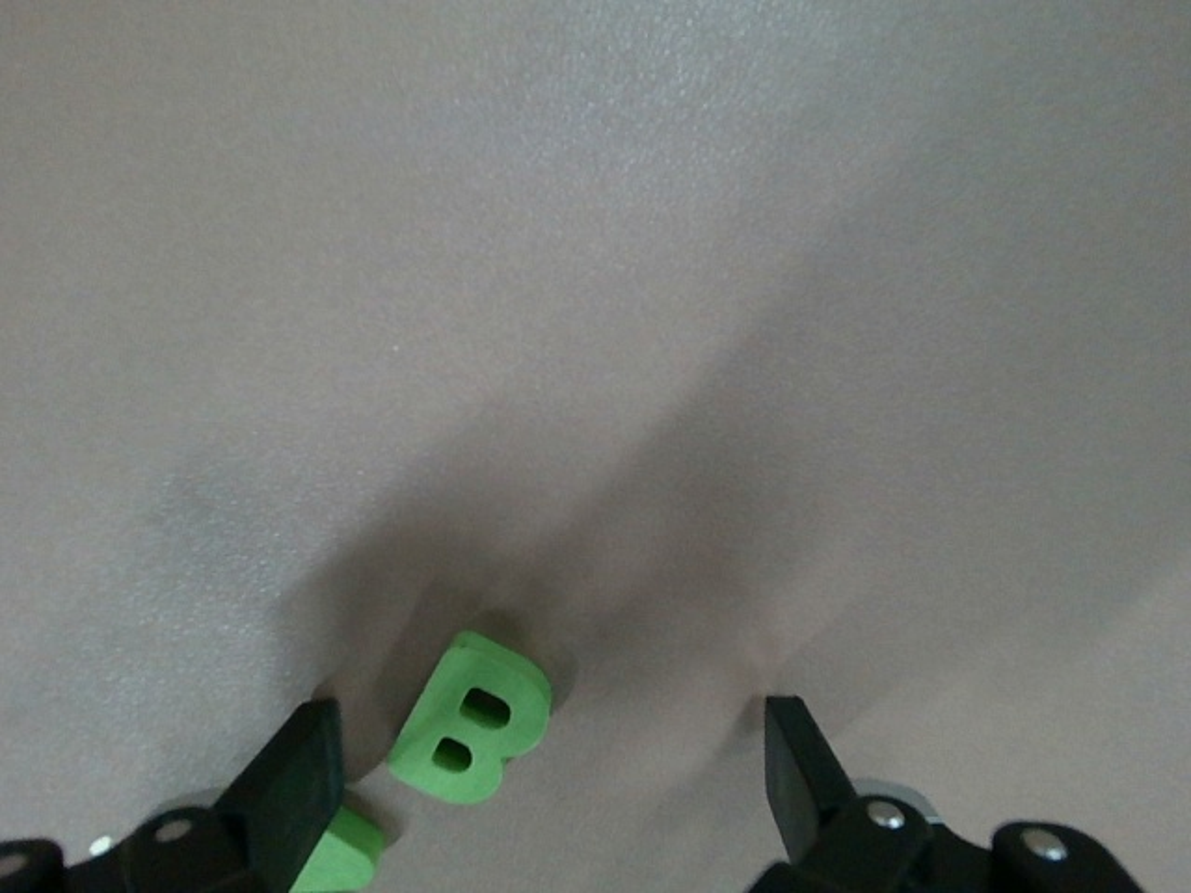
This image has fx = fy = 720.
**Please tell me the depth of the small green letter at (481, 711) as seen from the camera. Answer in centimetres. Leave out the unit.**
14.4

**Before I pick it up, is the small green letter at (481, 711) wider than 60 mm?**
Nope.

